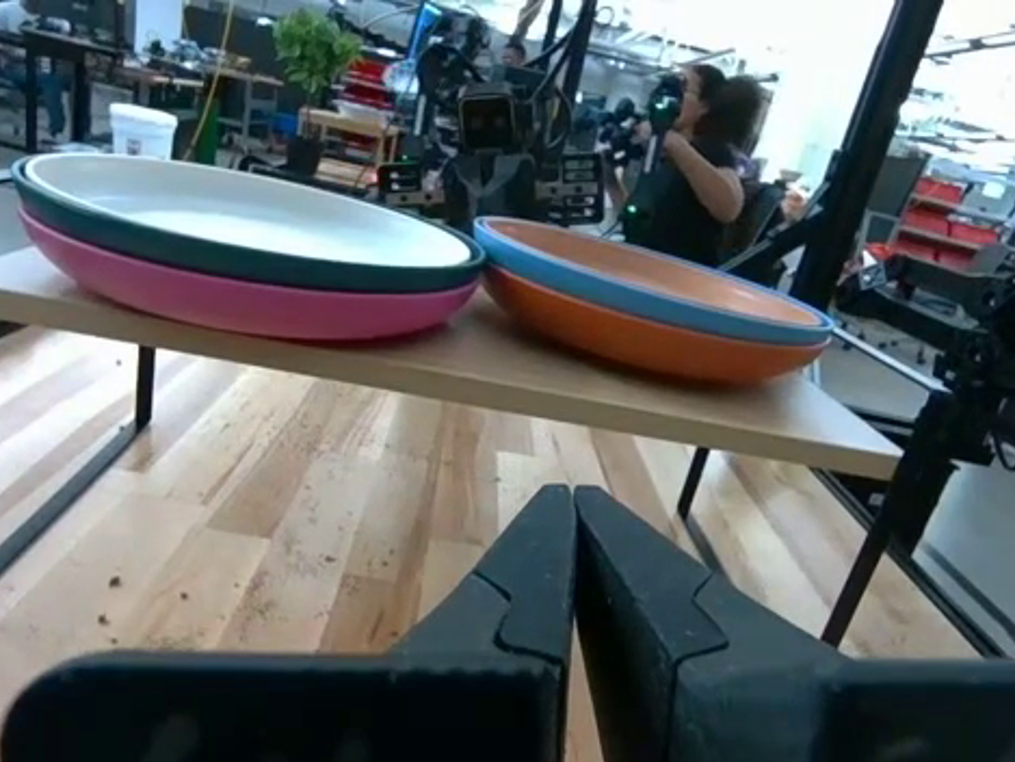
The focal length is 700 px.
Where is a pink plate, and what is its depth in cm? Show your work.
Position in the image: (243, 306)
Edge pixels: (48, 258), (443, 321)
Apparent size = √((443 - 48)² + (321 - 258)²) = 400 px
Real size ≈ 14.7 cm
Distance = focal length × real size / apparent size = 700 × 14.7 / 400 = 25.7 cm
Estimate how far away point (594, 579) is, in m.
0.09
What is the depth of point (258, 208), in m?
0.39
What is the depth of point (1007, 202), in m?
3.91
